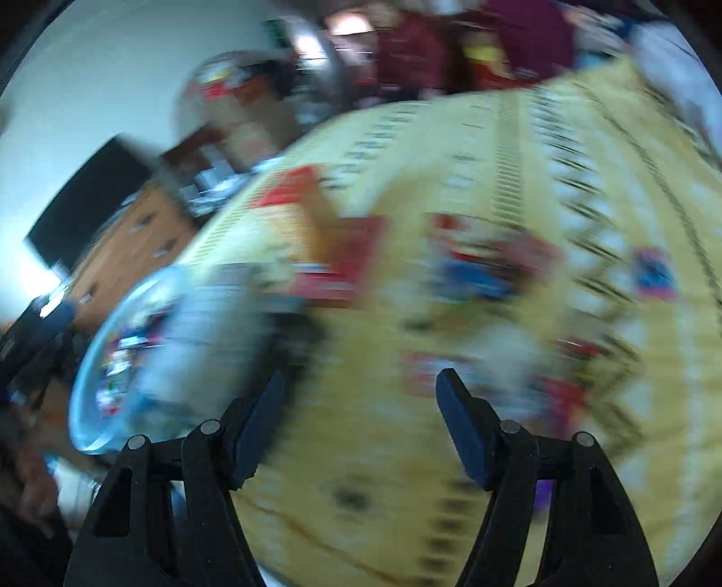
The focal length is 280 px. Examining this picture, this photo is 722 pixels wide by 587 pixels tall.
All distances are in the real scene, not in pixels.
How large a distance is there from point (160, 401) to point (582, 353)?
0.373 meters

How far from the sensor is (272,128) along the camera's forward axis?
1445 mm

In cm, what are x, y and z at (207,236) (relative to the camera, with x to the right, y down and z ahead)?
(-45.8, -18.6, 72.0)

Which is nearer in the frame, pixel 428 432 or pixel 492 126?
pixel 428 432

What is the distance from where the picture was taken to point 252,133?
1.375m

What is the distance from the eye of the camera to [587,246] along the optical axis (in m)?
0.257

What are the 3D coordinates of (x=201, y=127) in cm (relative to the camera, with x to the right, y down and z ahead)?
(-107.8, -116.0, 136.7)

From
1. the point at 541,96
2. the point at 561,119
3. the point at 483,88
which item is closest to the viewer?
the point at 561,119

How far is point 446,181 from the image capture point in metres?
0.444

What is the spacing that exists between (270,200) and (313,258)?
0.323 ft

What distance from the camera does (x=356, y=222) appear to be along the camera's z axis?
17.59 inches

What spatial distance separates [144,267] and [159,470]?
4.589 feet

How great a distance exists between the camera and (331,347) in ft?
1.041

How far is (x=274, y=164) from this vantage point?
94.2cm

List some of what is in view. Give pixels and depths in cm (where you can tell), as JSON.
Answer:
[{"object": "bowl", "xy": [90, 375]}, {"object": "box", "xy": [312, 226], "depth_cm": 31.9}, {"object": "cover", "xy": [519, 158], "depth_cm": 41.5}, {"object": "lone packet", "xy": [654, 273]}]

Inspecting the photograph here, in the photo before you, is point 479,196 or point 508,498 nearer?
point 508,498

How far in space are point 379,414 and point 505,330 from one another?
0.148 m

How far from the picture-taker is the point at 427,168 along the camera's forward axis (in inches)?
19.60
